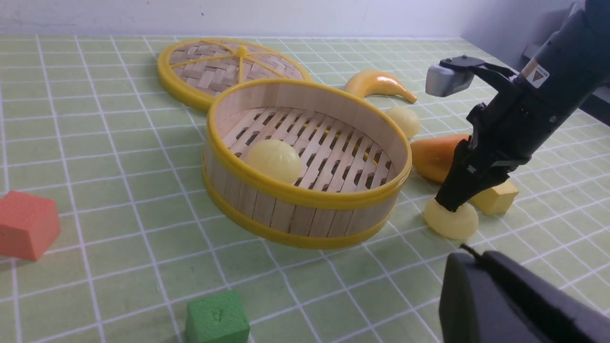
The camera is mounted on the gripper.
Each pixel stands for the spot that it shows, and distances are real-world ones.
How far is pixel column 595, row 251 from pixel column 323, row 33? 25.0 inches
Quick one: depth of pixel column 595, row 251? 20.4 inches
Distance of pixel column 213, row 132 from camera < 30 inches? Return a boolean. True
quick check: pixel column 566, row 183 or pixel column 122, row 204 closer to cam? Pixel column 122, row 204
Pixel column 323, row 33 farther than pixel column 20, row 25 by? 11.3 inches
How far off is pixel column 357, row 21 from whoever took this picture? 36.7 inches
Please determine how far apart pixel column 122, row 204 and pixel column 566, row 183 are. 23.8 inches
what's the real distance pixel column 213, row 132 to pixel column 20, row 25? 16.7 inches
